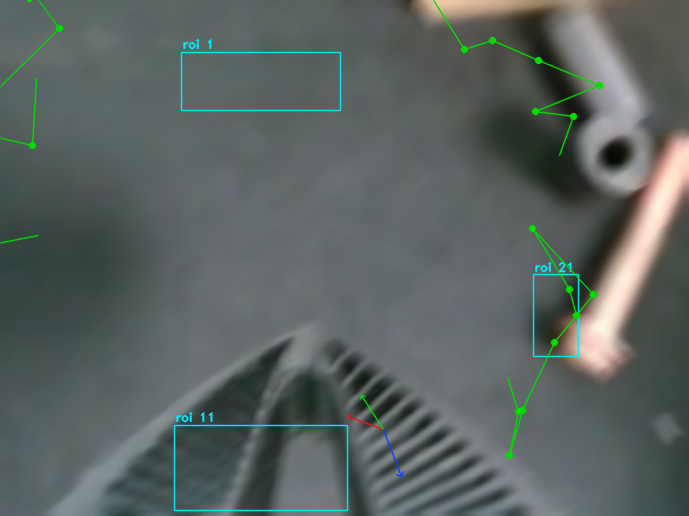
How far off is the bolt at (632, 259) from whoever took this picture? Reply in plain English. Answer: That's 19.1 cm.
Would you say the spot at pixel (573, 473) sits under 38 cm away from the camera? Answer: Yes
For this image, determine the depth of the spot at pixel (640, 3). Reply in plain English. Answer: About 20.2 cm from the camera.
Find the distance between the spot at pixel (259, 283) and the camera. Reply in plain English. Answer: Close to 20.5 cm.
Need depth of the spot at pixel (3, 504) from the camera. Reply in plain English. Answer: Approximately 20.7 cm.
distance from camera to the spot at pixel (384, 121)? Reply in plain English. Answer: That's 20.5 cm.
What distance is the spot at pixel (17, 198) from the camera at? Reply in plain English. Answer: About 21.0 cm.
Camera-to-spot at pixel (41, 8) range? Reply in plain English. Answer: Maybe 21.2 cm.
